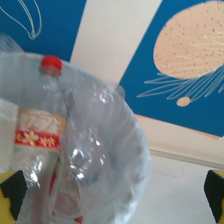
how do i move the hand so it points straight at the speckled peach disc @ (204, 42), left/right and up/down 18.9 centimetres right, 3.9 centimetres up
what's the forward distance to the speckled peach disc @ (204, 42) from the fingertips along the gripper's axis About 33.3 centimetres
